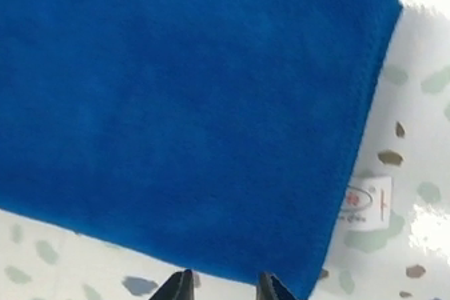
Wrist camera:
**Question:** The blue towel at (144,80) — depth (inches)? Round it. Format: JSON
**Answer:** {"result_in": 9}

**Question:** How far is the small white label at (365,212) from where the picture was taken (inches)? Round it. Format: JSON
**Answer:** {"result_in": 9}

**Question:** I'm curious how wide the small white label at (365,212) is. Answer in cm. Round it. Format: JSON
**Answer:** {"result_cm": 2}

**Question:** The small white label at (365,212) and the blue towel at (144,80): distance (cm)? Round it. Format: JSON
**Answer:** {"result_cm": 12}

